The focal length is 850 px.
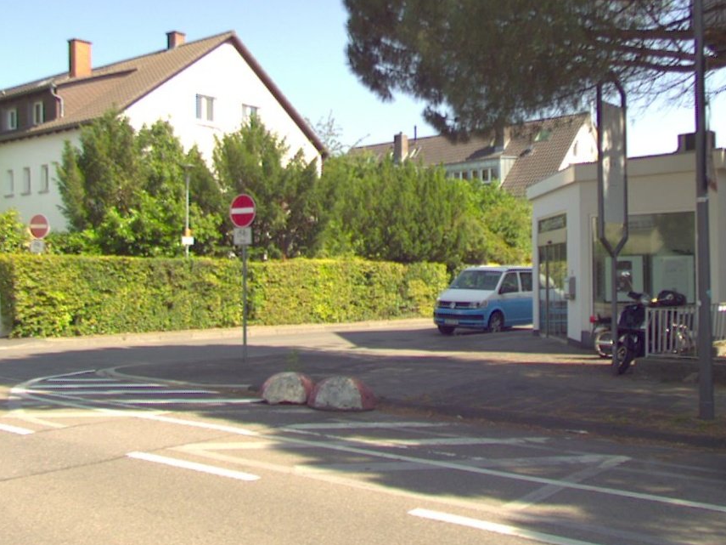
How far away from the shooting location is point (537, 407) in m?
9.50

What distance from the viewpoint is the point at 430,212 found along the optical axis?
31.4 metres

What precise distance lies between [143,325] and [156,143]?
581 cm

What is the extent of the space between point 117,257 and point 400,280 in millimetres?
10959

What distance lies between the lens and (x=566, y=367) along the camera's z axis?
14222mm

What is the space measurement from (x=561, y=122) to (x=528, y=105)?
2.45ft

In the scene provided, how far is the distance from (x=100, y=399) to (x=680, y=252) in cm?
1200

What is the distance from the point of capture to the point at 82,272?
21.3m

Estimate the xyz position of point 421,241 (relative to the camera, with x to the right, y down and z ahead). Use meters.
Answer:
(2.19, -1.14, 31.38)

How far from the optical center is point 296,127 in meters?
35.3

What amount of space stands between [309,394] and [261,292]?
16.0 m

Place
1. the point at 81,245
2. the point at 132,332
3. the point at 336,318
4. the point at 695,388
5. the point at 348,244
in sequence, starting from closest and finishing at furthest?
the point at 695,388 < the point at 132,332 < the point at 81,245 < the point at 336,318 < the point at 348,244

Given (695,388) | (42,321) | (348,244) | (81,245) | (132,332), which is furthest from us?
(348,244)

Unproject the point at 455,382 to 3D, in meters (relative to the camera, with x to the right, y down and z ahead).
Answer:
(1.27, 1.46, 11.65)

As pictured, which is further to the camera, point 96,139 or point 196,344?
point 96,139

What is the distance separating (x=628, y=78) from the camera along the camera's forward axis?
11343 millimetres

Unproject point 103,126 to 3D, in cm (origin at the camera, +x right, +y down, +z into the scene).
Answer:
(-761, -417, 2484)

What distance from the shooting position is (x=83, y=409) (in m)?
10.2

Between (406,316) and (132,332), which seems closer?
(132,332)

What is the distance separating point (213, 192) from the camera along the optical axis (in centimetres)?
2526

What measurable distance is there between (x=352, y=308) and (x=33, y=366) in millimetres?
13679

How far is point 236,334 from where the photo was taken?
25.1m

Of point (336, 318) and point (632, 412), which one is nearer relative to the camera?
point (632, 412)
